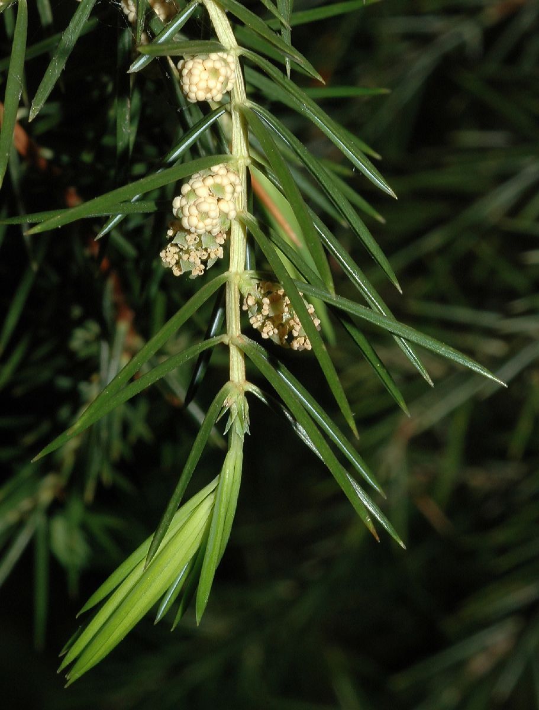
Measure longest side of the green needle leaf at (302, 316). I need it in m.
0.015
What depth would a depth sensor at the camera report for the green needle leaf at (302, 316), in m?
0.068
